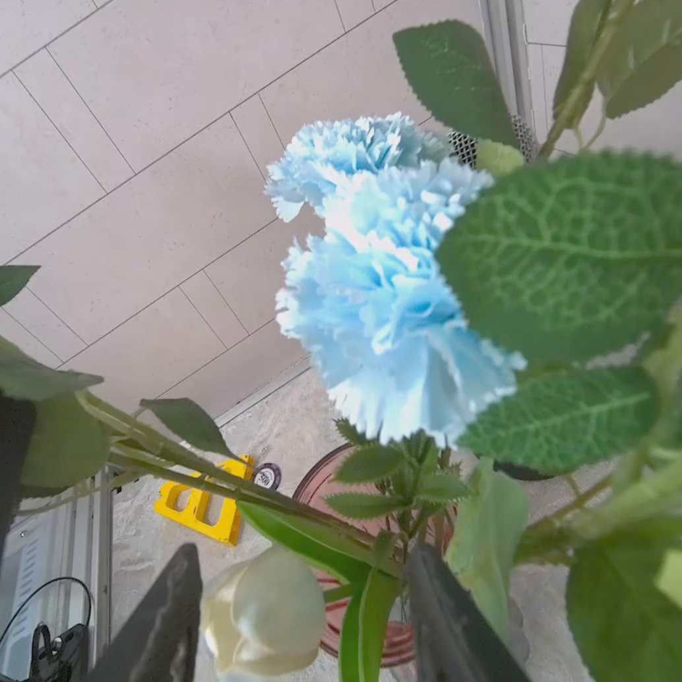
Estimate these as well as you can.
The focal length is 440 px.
> Distance the end effector must still advance to draw level with the frilly light blue carnation at (332, 150)? Measure in meters.
Around 0.108 m.
> Which way must you shift to be aligned with the white tulip at (262, 622): left or right?
Left.
> Determine the lateral and vertical displacement of the end effector required to align it with the frilly light blue carnation at (332, 150) in the end effector's frame. Measure in meters.
0.009 m to the right, then 0.062 m up.
> In the tool frame, what's the up-or-down component of the offset to the white tulip at (262, 622) from the tool axis? Measure in meters.
0.057 m down.
> Depth to the white tulip at (262, 622), please. Measure in meters.
Around 0.139 m.
